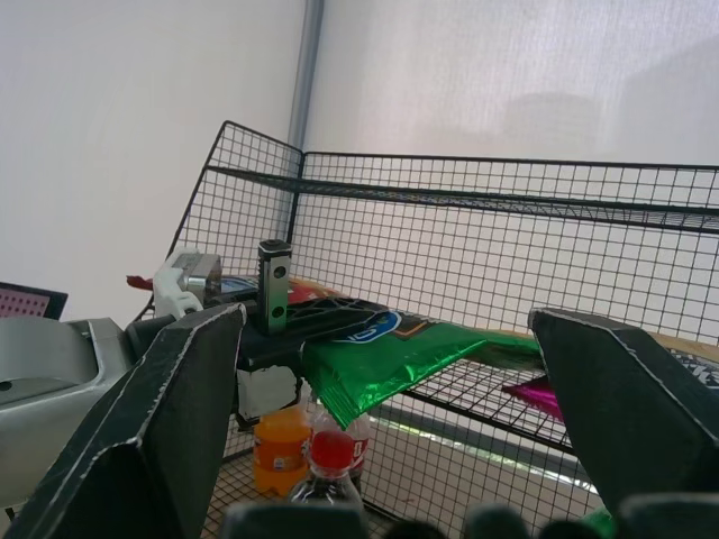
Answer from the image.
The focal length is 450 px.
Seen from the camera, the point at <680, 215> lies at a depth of 0.243 m.
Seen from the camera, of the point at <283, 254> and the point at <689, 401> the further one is the point at <283, 254>.
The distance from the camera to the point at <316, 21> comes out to 0.890 m.
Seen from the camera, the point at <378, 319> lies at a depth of 0.234 m.
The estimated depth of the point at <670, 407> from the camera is 0.063 m.
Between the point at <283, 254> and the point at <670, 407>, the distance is 0.150 m.
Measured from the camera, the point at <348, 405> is 0.175 m away.
